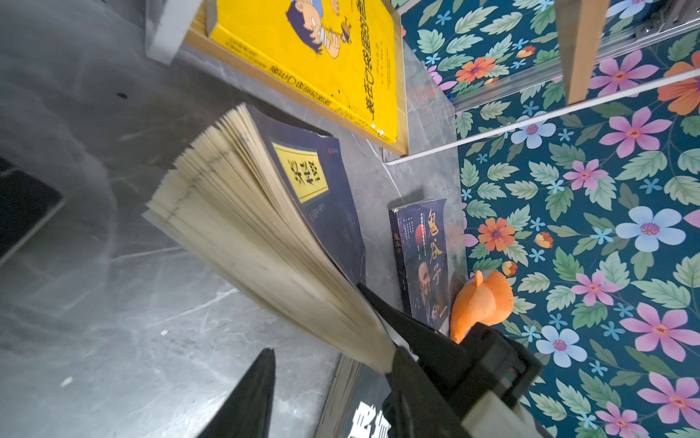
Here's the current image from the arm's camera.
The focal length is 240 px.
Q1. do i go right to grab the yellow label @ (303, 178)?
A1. No

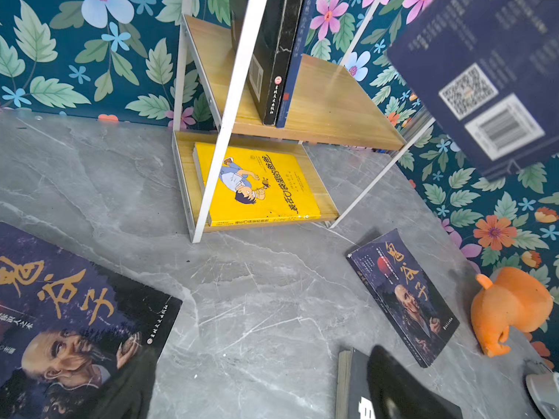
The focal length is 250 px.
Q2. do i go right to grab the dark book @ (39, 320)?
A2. No

